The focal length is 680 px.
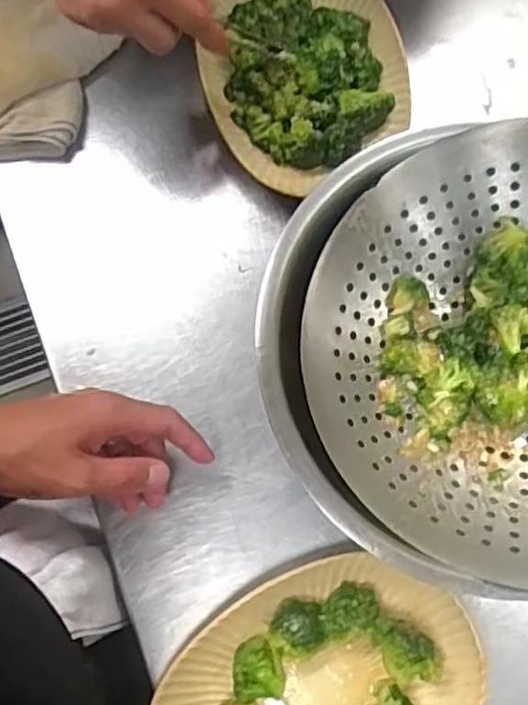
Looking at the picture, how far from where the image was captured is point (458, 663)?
1.512 feet

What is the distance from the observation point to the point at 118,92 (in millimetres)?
580

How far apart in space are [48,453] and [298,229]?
8.23 inches

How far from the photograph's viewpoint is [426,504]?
43.2cm

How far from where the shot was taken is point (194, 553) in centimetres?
49.7

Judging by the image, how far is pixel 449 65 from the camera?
1.988ft

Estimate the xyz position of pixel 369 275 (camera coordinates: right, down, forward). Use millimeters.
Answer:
(74, -54, 478)

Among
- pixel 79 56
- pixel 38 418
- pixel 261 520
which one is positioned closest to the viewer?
pixel 38 418

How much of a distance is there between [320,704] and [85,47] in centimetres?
53.0

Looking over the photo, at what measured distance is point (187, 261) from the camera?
1.863ft

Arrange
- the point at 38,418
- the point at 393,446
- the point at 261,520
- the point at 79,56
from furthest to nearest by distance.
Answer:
the point at 79,56, the point at 261,520, the point at 393,446, the point at 38,418

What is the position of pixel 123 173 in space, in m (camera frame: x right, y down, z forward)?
(-0.116, -0.148, 0.576)

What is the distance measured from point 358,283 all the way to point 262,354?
0.102 m

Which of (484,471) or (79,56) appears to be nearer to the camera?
(484,471)

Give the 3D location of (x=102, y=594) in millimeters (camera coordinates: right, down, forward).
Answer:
(-110, 167, 466)

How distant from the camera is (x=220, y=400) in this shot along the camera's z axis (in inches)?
20.58

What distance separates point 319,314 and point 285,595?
0.196 m

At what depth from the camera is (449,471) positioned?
0.457 meters

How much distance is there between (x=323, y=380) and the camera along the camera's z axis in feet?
1.464

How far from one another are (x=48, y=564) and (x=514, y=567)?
11.39 inches

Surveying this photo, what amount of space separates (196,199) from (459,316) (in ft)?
0.779

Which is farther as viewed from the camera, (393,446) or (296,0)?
(296,0)

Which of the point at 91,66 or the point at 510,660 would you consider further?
the point at 91,66
